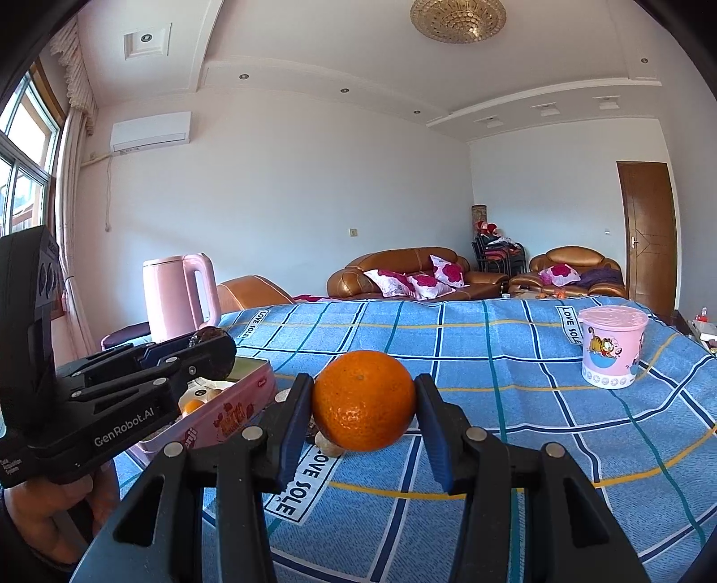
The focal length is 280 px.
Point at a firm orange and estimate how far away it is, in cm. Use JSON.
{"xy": [364, 393], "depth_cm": 10.1}
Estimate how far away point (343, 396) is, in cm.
10.2
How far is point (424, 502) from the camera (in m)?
0.154
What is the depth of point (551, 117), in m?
2.524
